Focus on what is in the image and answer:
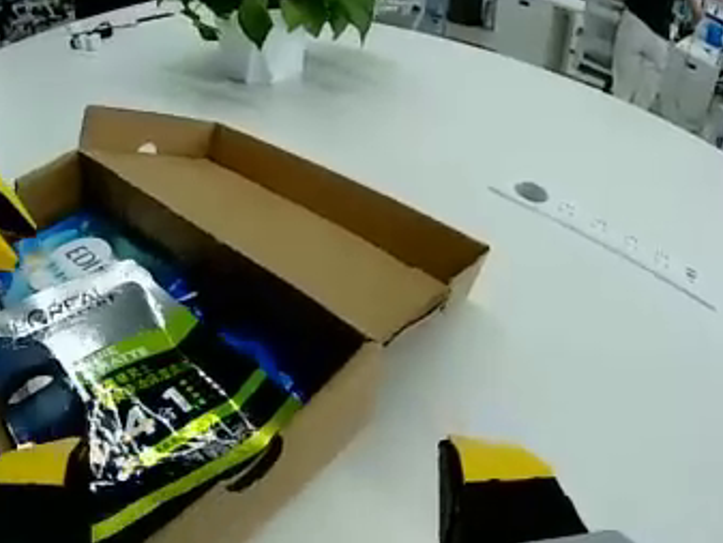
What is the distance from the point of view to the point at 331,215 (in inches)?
14.87

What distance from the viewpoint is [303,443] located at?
181 millimetres

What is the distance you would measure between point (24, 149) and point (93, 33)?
0.62 metres

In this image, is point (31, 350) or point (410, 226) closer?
point (31, 350)

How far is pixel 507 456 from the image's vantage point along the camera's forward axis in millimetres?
94

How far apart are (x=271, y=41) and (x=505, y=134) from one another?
0.37 m

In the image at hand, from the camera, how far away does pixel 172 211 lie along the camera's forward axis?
256 millimetres

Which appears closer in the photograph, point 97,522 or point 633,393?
point 97,522

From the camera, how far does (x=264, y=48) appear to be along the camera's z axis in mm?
620

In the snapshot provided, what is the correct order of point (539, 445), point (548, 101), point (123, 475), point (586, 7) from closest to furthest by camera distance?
point (123, 475), point (539, 445), point (548, 101), point (586, 7)

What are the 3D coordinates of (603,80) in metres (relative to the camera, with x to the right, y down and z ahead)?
(1.627, -1.158, 2.429)

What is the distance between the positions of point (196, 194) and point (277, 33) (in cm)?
42.3

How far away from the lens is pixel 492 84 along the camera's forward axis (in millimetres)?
754

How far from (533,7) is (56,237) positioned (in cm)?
311.8

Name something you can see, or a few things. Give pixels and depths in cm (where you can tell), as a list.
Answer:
- shoe box [282,303]: 22.7 cm
- silver-green pouch [136,380]: 19.2 cm
- white table [689,385]

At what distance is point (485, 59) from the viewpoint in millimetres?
890

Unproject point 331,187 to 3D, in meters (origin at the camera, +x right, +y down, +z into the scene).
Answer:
(-0.024, -0.070, 0.375)

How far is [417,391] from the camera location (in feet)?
0.93
